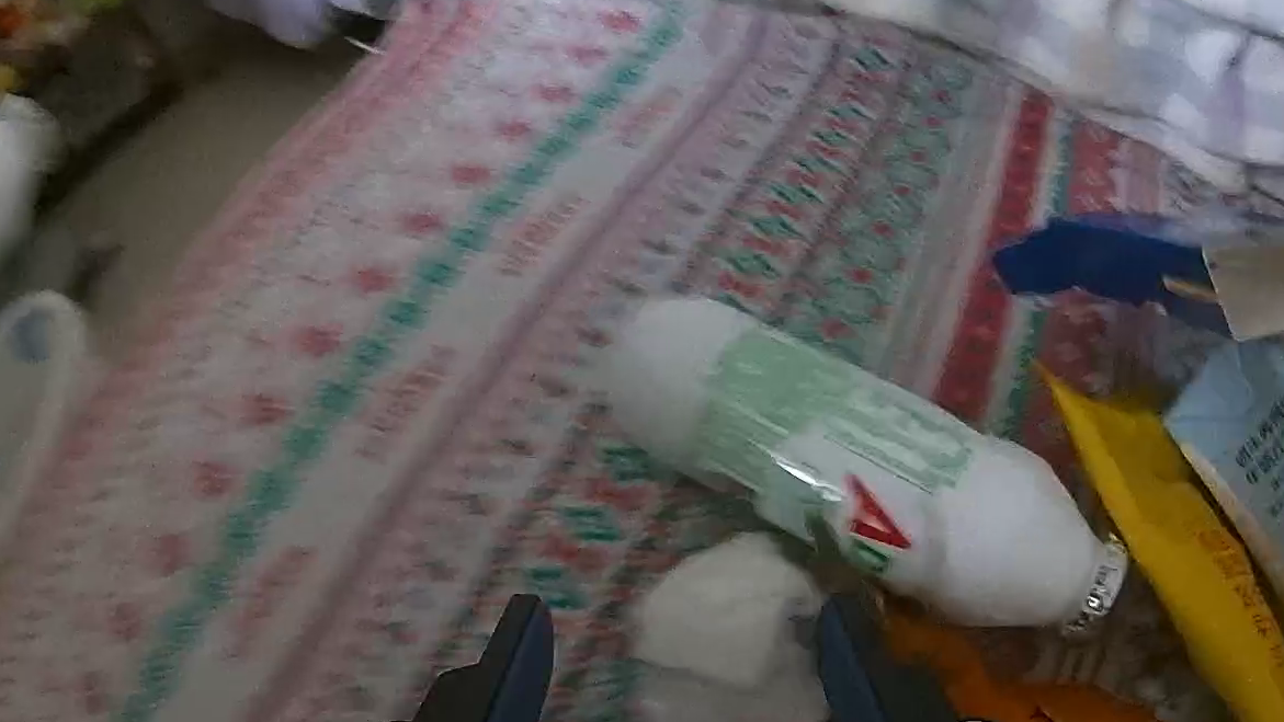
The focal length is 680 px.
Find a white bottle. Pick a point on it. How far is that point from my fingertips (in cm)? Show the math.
Where the fingertips would meet: at (693, 626), depth ~ 12.9 cm
White bottle: at (954, 516), depth ~ 11.4 cm
Ahead = object depth - fingertip depth = 11.4 - 12.9 = -1.5 cm
Right of the fingertips ~ 4.7 cm
Down from the fingertips ~ -2.3 cm
Total distance = sqrt(ahead**2 + right**2 + down**2) = sqrt((-1.5)**2 + 4.7**2 + (-2.3)**2) = 5.4 cm
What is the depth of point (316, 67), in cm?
101.3
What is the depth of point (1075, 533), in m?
0.110
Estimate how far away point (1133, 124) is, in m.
0.186
